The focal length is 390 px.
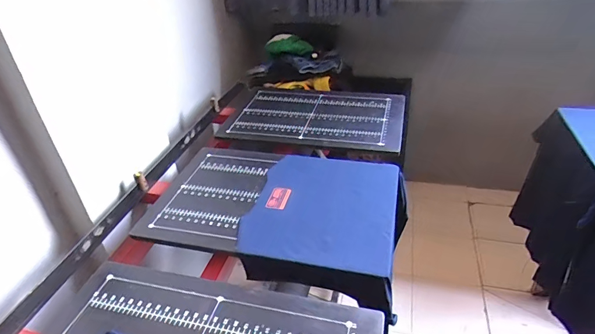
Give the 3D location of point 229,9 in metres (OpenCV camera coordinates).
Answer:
(-0.362, -0.837, 2.072)

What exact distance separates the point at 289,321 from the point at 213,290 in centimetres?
17.5

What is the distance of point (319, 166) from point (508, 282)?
1438 millimetres

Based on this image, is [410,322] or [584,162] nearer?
[584,162]

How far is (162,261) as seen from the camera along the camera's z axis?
0.938 m

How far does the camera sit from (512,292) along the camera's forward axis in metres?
1.838

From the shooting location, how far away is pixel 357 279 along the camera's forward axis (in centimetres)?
82.1

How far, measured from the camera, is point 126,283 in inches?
32.13

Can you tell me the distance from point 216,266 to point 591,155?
4.462 ft

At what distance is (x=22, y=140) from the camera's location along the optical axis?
0.861 metres

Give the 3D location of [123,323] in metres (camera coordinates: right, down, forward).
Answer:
(-0.326, 0.293, 0.733)

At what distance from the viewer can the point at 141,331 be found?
2.347ft

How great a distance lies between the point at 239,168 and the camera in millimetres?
1164

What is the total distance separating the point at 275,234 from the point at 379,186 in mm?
338

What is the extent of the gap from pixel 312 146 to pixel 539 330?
1.325 meters

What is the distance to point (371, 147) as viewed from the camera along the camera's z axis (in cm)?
125.1

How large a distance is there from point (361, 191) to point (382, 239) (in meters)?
0.165

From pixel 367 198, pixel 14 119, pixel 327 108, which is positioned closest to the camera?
pixel 14 119

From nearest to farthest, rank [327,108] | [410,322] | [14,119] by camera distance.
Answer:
[14,119], [327,108], [410,322]

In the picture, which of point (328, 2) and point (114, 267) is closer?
point (114, 267)

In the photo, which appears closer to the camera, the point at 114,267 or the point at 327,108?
the point at 114,267

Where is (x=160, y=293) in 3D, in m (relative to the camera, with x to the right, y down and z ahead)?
(-0.277, 0.257, 0.793)

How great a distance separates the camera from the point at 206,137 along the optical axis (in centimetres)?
172.1
